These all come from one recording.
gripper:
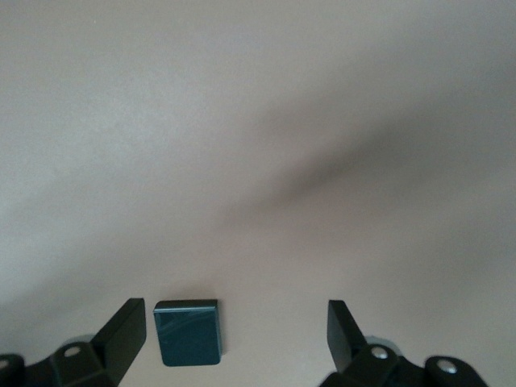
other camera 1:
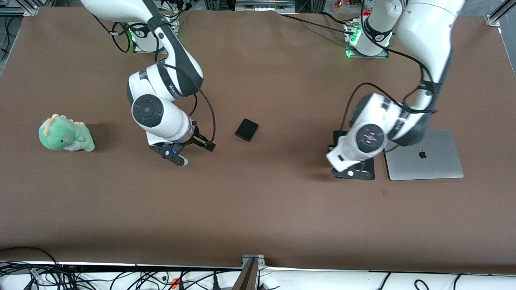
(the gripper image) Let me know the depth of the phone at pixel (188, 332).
14.1 inches

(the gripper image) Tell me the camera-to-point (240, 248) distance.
13.6 inches

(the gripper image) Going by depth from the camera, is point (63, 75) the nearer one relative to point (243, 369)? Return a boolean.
true

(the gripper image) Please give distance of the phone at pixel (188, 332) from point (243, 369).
3.8 inches

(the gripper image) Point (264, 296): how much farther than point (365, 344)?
9.9 inches

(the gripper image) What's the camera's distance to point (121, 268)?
13.9 inches

